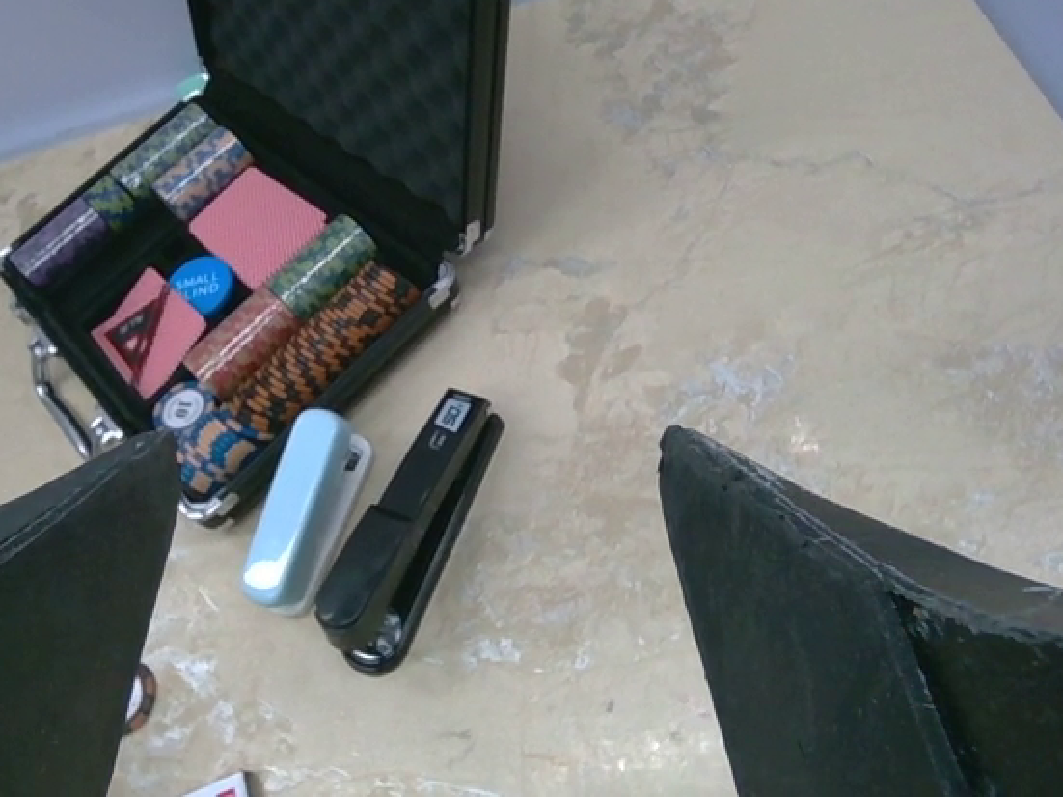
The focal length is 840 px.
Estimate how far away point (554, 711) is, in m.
0.392
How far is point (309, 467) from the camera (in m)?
0.435
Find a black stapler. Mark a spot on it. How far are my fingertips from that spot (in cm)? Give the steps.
Where the fingertips would meet: pixel (410, 494), depth ≈ 14.8 cm
Black stapler: pixel (373, 599), depth ≈ 38.4 cm
Ahead = object depth - fingertip depth = 38.4 - 14.8 = 23.6 cm
Right of the fingertips ≈ -2.0 cm
Down from the fingertips ≈ 9.0 cm
Total distance = √(ahead² + right² + down²) = √(23.6² + (-2.0)² + 9.0²) = 25.3 cm
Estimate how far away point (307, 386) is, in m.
0.480
